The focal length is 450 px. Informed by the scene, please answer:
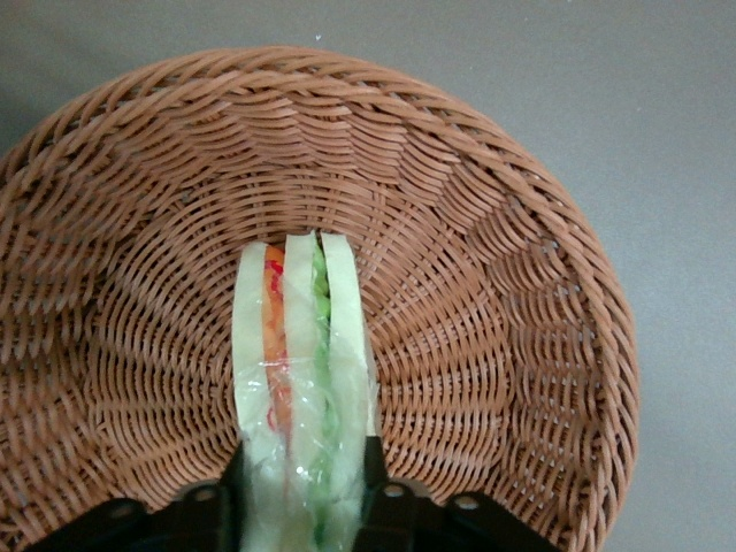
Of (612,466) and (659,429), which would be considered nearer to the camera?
(612,466)

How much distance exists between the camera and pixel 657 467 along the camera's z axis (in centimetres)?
24.4

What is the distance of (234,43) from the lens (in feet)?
0.678

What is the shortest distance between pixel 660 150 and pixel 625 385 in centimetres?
11.8

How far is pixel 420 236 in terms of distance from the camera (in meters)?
0.208

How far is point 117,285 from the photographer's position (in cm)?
21.4

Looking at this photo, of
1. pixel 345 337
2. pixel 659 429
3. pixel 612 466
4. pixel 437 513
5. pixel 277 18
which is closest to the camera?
pixel 437 513

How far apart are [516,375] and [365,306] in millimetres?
82

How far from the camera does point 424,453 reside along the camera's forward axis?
0.224 metres

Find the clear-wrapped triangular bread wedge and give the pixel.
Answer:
(301,381)

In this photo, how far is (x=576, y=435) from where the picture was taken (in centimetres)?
19.3

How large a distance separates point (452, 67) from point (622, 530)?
0.266 m

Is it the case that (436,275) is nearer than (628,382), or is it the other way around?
(628,382)

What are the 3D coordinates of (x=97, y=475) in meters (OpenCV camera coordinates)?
(-0.139, 0.098, 0.224)

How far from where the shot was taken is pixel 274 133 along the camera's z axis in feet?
0.608

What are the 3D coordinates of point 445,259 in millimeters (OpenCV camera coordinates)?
(35, -10, 210)

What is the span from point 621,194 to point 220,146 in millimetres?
190

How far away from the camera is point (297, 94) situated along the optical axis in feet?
0.554
